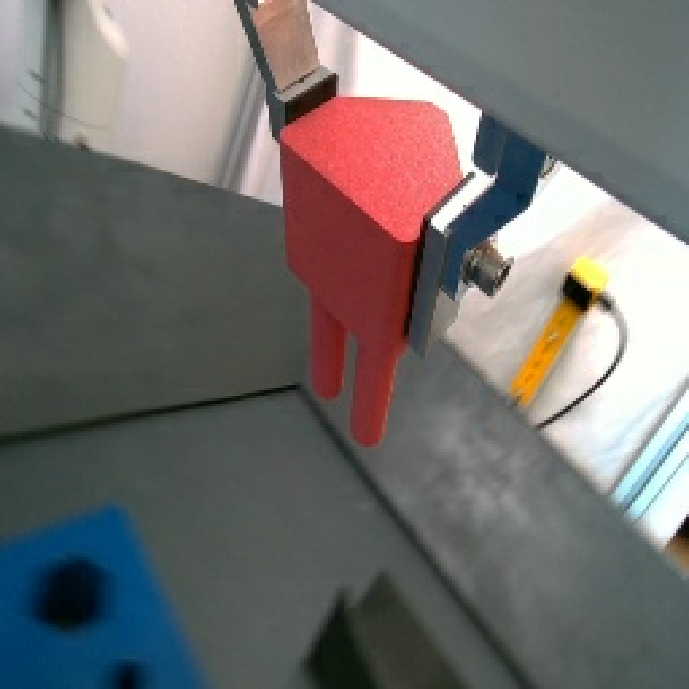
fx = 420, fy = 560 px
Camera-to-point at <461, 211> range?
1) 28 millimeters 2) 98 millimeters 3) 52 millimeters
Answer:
2)
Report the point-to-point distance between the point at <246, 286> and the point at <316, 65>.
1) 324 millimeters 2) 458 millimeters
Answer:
2)
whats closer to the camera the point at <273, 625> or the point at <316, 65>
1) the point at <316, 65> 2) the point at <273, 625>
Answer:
1)
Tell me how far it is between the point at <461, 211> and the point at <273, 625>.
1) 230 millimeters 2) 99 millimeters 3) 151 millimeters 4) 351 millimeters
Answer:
4)
